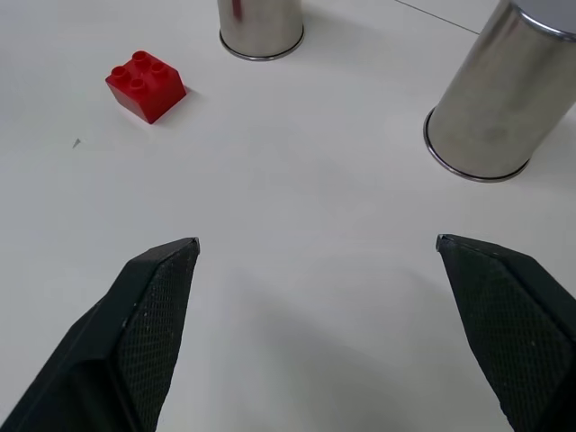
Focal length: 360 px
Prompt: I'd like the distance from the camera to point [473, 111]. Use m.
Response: Approximately 0.177 meters.

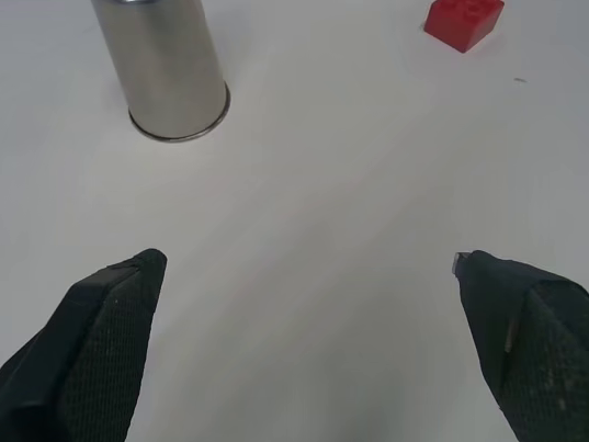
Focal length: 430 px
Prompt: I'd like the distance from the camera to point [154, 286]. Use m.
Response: Approximately 0.094 meters.

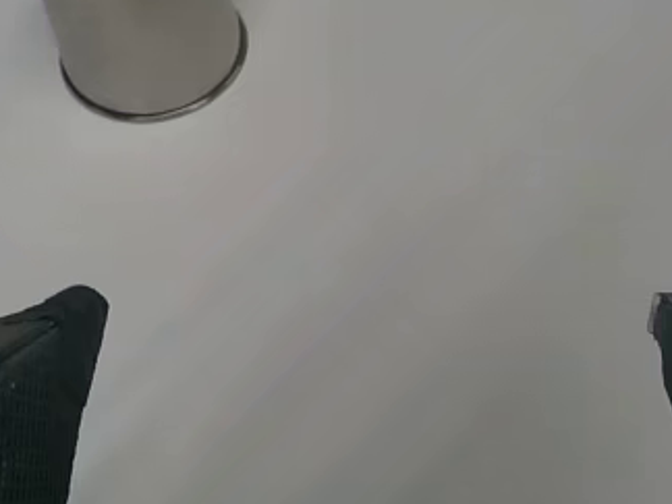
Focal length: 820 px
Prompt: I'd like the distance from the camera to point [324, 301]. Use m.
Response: Approximately 0.218 meters.

